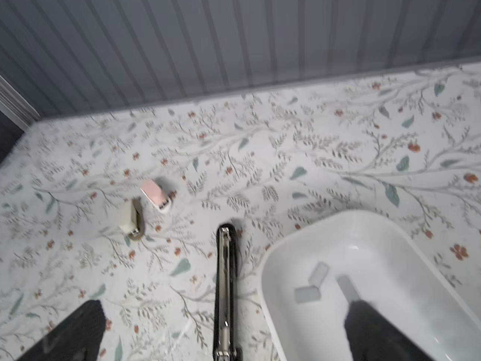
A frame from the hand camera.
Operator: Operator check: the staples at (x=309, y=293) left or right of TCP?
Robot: right
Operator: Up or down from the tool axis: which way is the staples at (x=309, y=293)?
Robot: down
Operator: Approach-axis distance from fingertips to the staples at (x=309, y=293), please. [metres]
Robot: 0.141m
